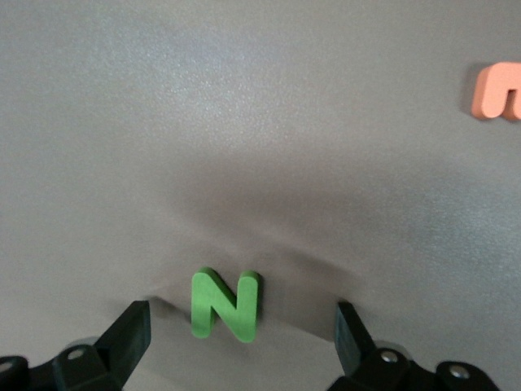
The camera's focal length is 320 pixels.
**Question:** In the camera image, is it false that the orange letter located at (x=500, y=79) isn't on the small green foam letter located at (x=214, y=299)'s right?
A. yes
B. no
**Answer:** A

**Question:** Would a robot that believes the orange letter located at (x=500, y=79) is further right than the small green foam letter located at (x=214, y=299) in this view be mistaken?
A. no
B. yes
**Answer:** A

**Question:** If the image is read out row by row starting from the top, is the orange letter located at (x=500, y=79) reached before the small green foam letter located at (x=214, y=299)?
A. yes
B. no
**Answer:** A

